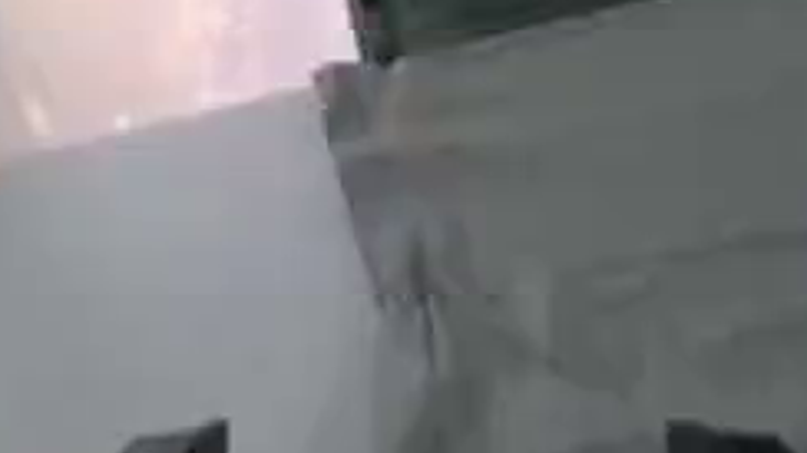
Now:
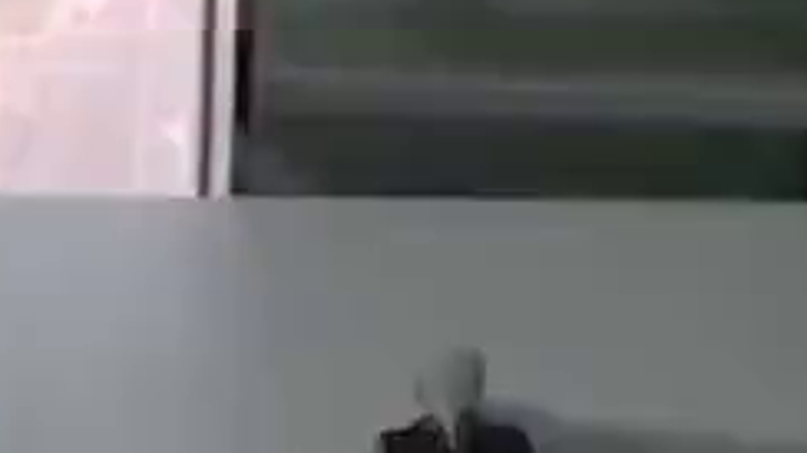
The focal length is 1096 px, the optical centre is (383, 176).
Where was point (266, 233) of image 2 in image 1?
[374, 113]
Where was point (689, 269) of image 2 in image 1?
out of view
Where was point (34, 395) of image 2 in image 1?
[123, 360]
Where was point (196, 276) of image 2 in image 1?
[298, 182]
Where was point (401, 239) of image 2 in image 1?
[527, 84]
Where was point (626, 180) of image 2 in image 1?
out of view
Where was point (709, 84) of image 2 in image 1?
out of view
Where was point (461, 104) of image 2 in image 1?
out of view
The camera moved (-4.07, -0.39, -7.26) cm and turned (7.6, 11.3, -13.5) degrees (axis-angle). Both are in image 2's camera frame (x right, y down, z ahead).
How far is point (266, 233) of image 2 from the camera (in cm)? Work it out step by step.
In image 1: (374, 113)
Lens distortion: small
With the camera's turn undone = (374, 113) rotated by (-7.6, -11.3, 13.5) degrees = (154, 232)
Parallax in x = 154 - 266 = -112 px
Pixels from centre = 154 - 383 = -229 px
Depth = (focal length * move right - pixels from centre * move ahead) / parallax = (1096 * (-4.07) - (-229) * (-7.26)) / (-112) = (-4460.72 - 1662.54) / (-112) = -6123.26 / (-112) = 54.7 cm
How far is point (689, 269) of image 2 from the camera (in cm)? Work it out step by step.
In image 1: out of view, so can't triangulate
Estimated depth ≈ 55.1 cm
